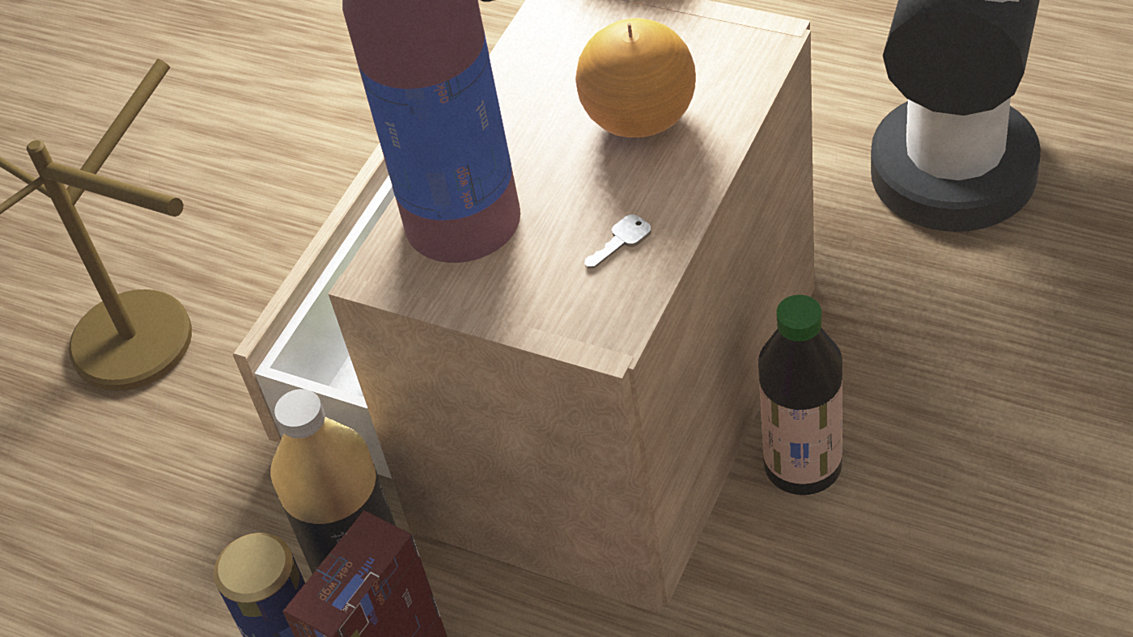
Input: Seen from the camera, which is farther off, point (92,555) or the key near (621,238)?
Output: Probably point (92,555).
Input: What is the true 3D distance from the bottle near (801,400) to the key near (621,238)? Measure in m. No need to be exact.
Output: The distance is about 0.2m.
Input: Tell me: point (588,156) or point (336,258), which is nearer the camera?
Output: Point (588,156) is nearer the lens.
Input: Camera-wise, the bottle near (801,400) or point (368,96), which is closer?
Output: Looks like point (368,96).
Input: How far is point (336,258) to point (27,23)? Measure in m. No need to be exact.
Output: 0.6m or so.
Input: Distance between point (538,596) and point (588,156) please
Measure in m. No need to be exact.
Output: I'd say 0.3m.
